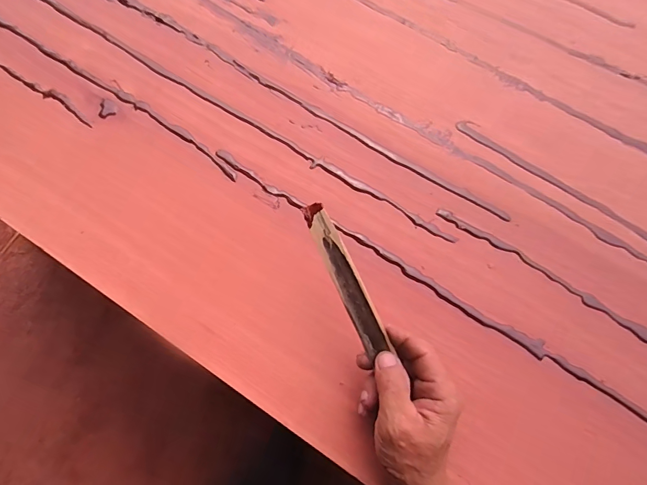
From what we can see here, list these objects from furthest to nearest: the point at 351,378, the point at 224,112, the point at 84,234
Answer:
1. the point at 224,112
2. the point at 84,234
3. the point at 351,378

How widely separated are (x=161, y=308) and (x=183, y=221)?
99mm

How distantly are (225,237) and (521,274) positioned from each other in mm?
320

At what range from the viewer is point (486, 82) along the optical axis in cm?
50.0

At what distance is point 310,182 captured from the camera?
465 mm

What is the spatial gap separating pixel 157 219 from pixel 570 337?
45.7 centimetres

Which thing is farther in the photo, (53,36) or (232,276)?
(53,36)

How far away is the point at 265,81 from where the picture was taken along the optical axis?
1.668 feet

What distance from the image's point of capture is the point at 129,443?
1231 millimetres

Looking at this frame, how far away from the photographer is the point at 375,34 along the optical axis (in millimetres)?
525

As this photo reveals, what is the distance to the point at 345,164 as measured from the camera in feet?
1.55

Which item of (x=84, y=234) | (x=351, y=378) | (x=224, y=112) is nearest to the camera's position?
(x=351, y=378)

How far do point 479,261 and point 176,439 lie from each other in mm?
1178

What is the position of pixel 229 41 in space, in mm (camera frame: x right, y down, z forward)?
(-122, -261, 522)

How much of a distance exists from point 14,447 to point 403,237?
140.0 centimetres

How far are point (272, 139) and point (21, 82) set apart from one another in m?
0.33

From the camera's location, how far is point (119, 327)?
1262 millimetres

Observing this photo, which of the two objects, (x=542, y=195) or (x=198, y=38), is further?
(x=198, y=38)

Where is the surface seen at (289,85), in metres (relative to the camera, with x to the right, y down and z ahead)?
(-0.043, -0.196, 0.505)

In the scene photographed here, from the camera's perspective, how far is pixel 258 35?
1.731 feet

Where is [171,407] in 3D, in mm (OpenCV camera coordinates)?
(-482, 522, 1264)

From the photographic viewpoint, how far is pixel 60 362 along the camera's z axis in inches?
48.42

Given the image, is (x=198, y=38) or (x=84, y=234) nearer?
(x=84, y=234)
